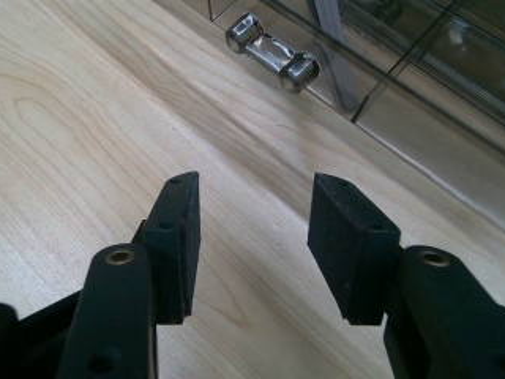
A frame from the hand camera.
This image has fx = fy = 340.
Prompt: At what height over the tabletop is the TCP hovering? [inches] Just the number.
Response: 1.4

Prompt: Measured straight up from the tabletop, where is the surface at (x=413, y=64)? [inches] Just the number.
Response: 0.0

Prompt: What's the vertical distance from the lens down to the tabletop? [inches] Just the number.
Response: 5.6

